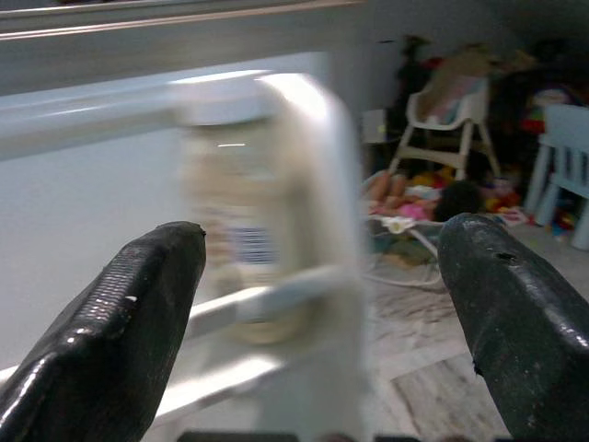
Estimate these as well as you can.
<question>How far is it from point (276,357) over to point (295,296)?
[A] 0.052 m
[B] 0.077 m
[C] 0.035 m</question>
<answer>[C]</answer>
<question>how far away is point (148,385) from point (134,294)</question>
<answer>0.018 m</answer>
<question>camera to point (528,303) distance pls
[A] 0.066 m
[B] 0.044 m
[C] 0.030 m
[D] 0.098 m</question>
<answer>[A]</answer>
